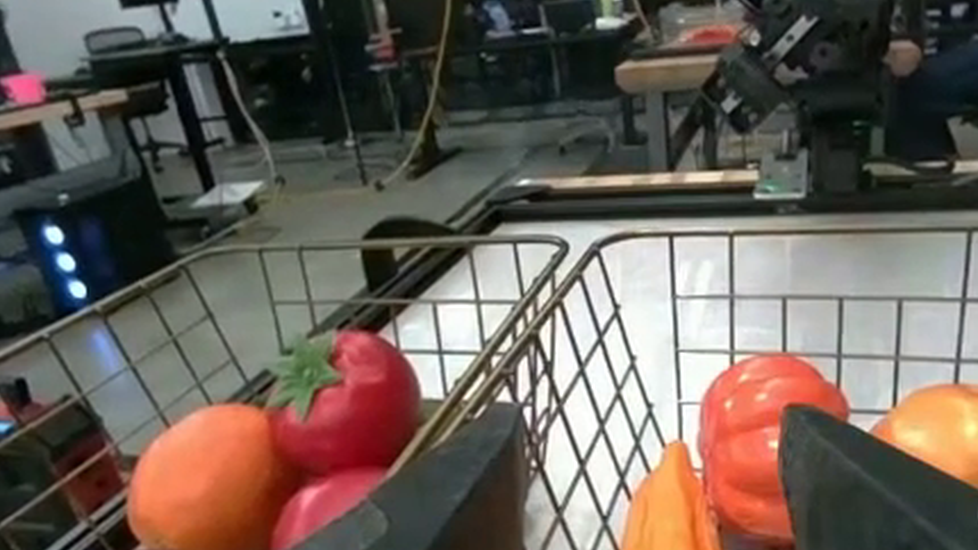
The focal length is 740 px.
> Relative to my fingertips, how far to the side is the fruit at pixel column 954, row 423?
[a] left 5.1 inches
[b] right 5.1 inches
[b] right 5.1 inches
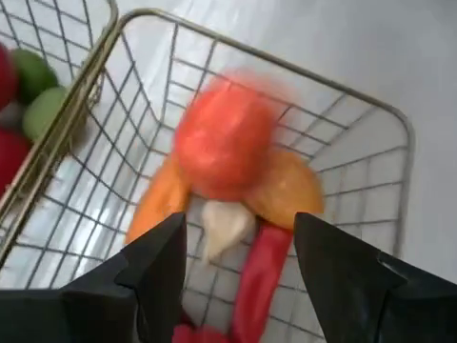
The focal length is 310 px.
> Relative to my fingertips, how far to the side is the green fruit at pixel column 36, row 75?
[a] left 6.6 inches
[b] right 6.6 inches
[a] left 6.6 inches
